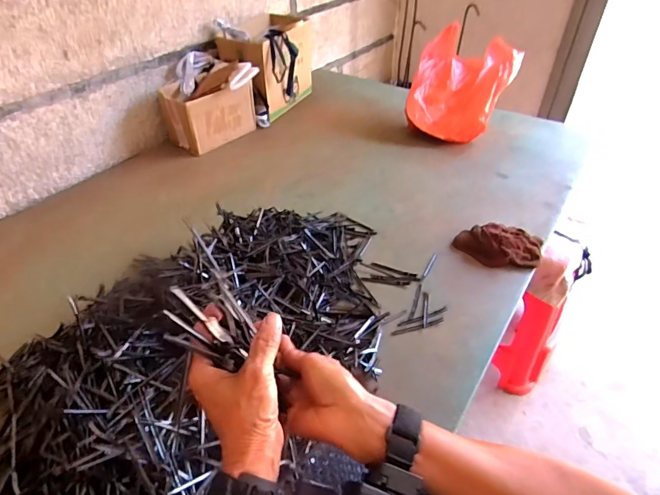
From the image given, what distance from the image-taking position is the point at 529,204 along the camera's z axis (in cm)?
94.1

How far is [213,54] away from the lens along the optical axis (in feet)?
4.00

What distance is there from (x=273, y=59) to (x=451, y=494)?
3.724 ft

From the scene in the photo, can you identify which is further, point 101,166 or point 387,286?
point 101,166

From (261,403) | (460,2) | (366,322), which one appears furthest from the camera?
(460,2)

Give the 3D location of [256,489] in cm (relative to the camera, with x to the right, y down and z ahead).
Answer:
(-5.1, 16.7, 29.2)

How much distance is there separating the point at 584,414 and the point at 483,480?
1.07m

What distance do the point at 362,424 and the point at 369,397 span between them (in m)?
0.02

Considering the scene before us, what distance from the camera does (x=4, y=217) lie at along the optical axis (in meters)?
0.96

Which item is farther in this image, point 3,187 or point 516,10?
point 516,10

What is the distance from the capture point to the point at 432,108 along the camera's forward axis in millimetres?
1126

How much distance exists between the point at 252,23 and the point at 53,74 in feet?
1.98

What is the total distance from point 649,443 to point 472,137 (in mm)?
891

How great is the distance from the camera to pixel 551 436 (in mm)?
1148

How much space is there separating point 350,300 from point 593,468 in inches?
33.94

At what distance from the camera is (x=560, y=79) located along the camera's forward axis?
5.054 ft

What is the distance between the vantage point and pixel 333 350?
646 millimetres

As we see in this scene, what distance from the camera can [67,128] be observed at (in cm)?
100.7

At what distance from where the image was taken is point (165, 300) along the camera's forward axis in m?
0.61

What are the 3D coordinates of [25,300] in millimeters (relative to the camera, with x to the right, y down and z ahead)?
(-557, 97, 775)

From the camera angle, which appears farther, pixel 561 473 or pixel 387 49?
pixel 387 49

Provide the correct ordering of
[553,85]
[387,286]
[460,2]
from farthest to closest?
[460,2] > [553,85] > [387,286]

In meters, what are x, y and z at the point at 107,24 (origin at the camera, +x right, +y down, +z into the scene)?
(-0.522, -0.522, 0.994)
